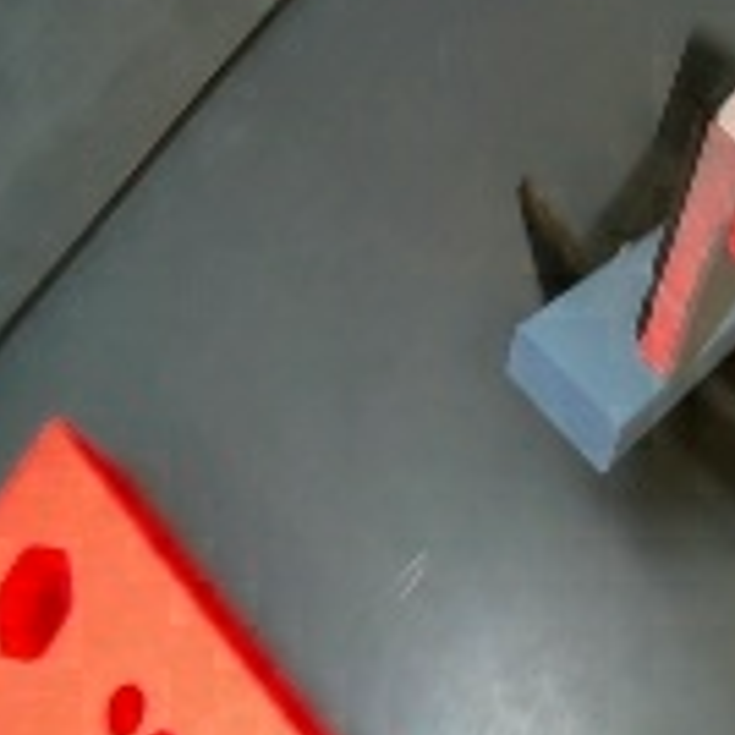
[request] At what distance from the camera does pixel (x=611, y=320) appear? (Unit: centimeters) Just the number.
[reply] 26.8
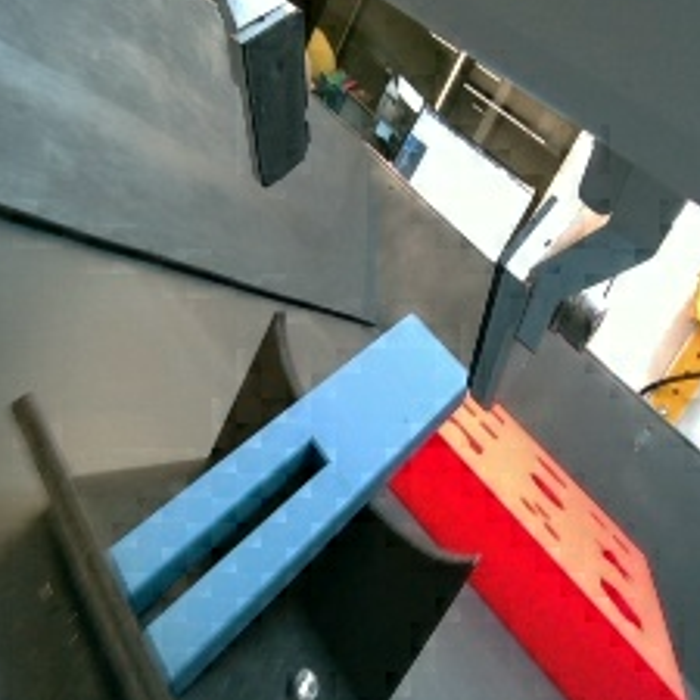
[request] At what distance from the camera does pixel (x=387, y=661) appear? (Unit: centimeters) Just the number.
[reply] 19.0
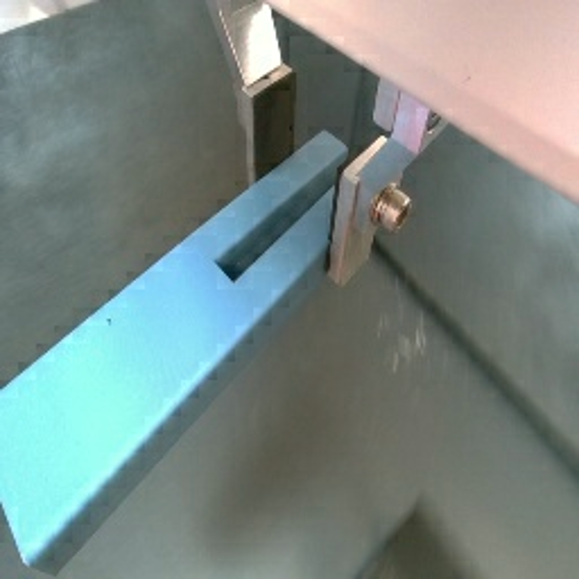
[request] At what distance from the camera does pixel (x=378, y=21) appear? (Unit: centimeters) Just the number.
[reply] 6.8
